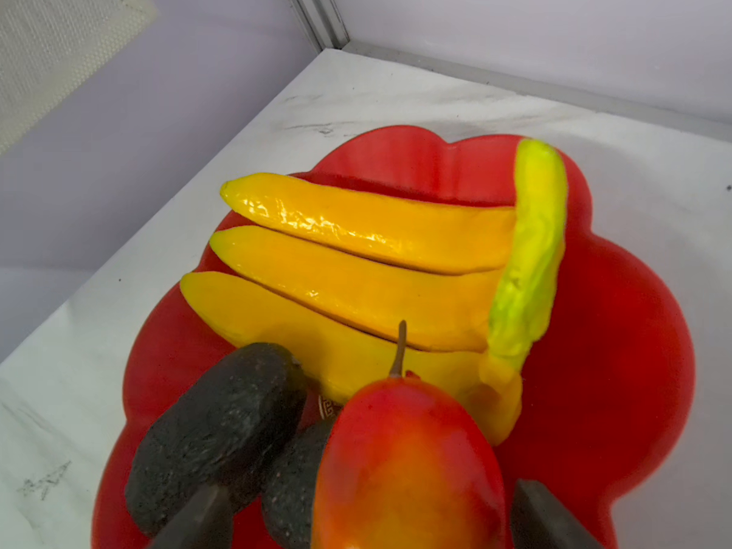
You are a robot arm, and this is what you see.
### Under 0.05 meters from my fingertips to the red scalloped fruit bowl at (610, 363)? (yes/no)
No

